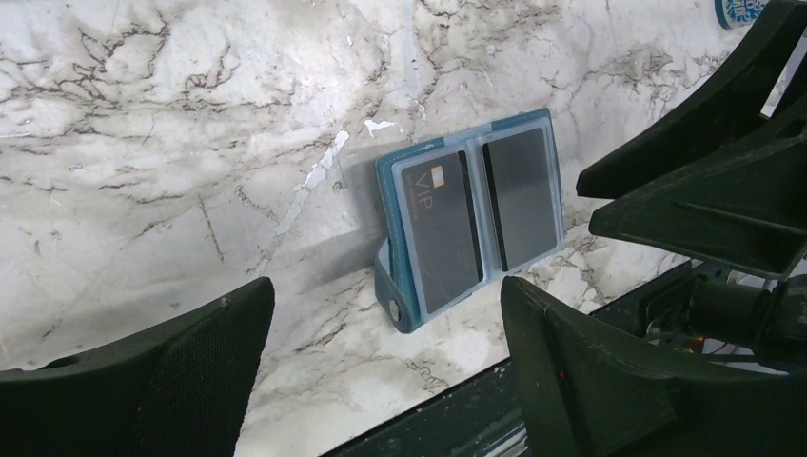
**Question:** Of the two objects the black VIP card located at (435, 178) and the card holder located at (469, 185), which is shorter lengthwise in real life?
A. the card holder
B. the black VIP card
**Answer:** B

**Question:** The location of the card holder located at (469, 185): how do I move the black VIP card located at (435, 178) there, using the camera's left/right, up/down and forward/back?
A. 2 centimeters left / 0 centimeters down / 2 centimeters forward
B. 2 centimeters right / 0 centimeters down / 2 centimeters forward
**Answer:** B

